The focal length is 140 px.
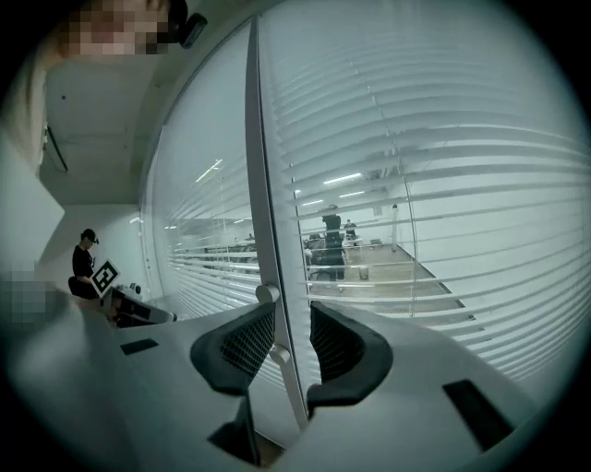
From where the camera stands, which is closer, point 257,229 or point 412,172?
point 412,172

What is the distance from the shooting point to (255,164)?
17.6 cm

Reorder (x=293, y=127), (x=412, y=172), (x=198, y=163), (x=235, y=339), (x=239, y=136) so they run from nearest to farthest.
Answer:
(x=235, y=339) < (x=412, y=172) < (x=293, y=127) < (x=239, y=136) < (x=198, y=163)

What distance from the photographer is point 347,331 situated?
2.46 inches

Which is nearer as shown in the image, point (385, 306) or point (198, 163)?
point (385, 306)

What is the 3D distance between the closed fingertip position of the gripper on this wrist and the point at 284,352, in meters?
0.147

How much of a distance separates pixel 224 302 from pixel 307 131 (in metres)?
0.383

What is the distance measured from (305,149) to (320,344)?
0.193 m

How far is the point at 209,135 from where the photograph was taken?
0.936 feet

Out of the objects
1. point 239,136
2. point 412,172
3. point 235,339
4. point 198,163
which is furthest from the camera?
point 198,163

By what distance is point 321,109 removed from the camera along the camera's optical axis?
0.450 ft

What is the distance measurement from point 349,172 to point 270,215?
4.10 inches

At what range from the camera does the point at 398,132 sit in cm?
10.2

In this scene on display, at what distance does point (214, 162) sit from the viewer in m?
0.274

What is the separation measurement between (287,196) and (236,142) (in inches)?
7.04

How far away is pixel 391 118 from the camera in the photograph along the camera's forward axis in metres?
0.102

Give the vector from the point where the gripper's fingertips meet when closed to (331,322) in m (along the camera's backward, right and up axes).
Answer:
(0.032, 0.030, -0.001)

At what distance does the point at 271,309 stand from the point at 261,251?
0.100m

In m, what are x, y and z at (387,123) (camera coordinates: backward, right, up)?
(-0.105, 0.097, 0.114)

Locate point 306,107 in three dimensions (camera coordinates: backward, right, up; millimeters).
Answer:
(-147, 16, 168)

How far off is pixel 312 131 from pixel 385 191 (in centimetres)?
11.0

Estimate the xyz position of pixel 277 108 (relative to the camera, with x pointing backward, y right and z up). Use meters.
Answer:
(-0.167, -0.025, 0.189)

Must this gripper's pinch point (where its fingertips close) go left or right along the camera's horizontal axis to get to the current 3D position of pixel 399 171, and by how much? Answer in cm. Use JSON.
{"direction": "right", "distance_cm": 11.0}

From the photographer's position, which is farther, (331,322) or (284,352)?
(284,352)

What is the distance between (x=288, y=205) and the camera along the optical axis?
176 millimetres

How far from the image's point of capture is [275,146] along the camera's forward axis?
0.169 meters

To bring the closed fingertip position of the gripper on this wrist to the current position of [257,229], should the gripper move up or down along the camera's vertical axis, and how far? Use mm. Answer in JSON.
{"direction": "up", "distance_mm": 59}
